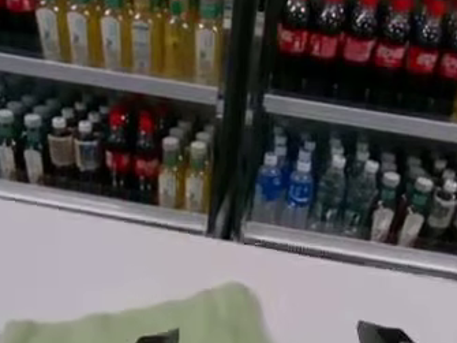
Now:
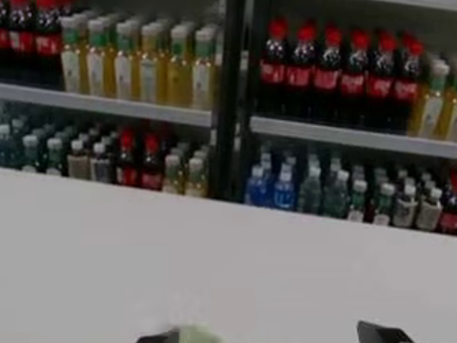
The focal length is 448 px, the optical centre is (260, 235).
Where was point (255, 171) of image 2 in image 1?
[268, 159]
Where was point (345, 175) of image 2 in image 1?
[374, 166]
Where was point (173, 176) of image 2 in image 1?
[172, 162]
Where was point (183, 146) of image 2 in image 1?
[184, 126]
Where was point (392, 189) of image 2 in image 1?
[429, 184]
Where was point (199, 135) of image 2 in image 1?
[204, 114]
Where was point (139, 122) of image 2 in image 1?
[133, 96]
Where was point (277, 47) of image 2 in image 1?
[299, 8]
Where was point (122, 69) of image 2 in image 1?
[109, 31]
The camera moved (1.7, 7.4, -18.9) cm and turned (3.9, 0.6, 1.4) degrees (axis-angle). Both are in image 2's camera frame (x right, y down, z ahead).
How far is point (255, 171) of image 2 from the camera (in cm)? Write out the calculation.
Same point in image 1: (268, 159)
Lens distortion: small
Corrected for the turn = (268, 159) rotated by (-3.9, -0.6, -1.4) degrees = (262, 190)
Disparity in y = 190 − 171 = 19 px
Pixels from centre = 190 − 235 = -45 px
Depth = (focal length × move down − pixels from centre × move ahead) ÷ disparity = (448 × 7.4 − (-45) × (-18.9)) ÷ 19 = (3315.2 − 850.5) ÷ 19 = 2464.7 ÷ 19 = 129.7 cm
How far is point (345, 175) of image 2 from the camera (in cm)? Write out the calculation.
Same point in image 1: (374, 166)
Lens distortion: small
Corrected for the turn = (374, 166) rotated by (-3.9, -0.6, -1.4) degrees = (367, 194)
Disparity in x = 367 − 345 = 22 px
Pixels from centre = 367 − 260 = 107 px
Depth = (focal length × move right − pixels from centre × move ahead) ÷ disparity = (448 × 1.7 − 107 × (-18.9)) ÷ 22 = (761.6 − (-2022.3)) ÷ 22 = 2783.9 ÷ 22 = 126.5 cm
